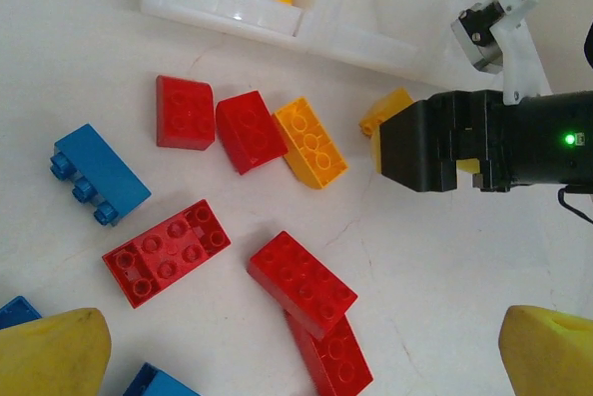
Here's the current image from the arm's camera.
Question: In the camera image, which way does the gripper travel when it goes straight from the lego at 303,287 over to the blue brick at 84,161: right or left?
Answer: left

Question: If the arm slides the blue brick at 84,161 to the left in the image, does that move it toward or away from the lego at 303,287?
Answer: away from

